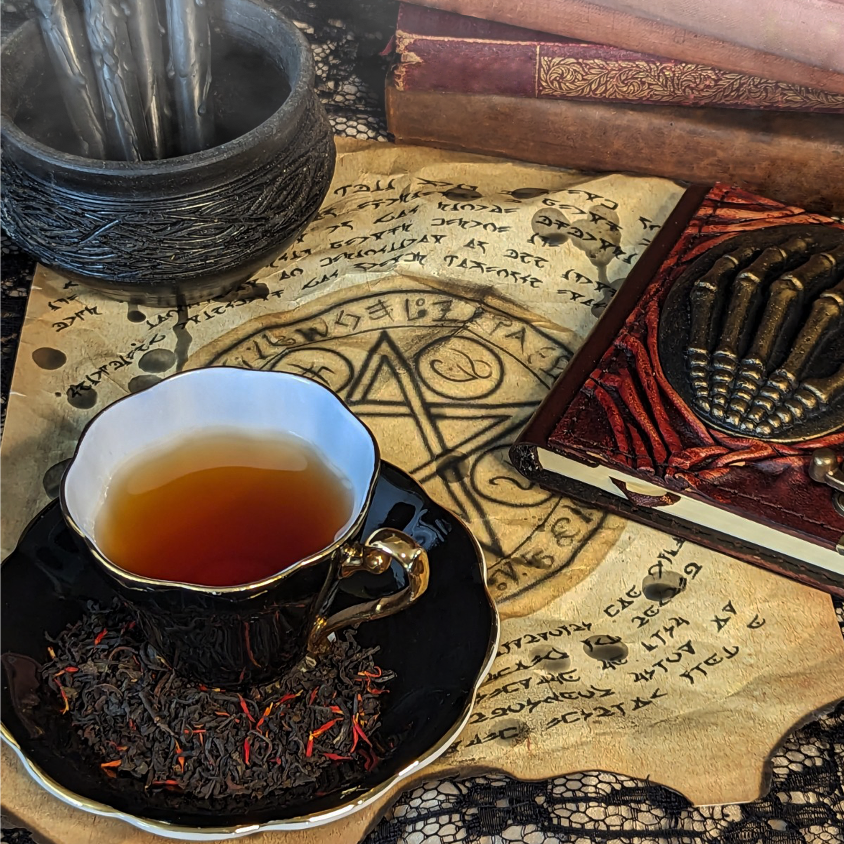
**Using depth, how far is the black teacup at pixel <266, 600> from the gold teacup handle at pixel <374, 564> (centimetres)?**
Somewhere around 3.4cm.

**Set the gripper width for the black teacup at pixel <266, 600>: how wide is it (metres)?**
Around 0.081m, I'd say.

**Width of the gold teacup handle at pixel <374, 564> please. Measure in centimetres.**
Probably around 2.3cm.

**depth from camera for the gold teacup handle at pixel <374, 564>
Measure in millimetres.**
About 358mm.

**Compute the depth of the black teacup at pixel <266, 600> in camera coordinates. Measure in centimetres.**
Around 33.8cm.

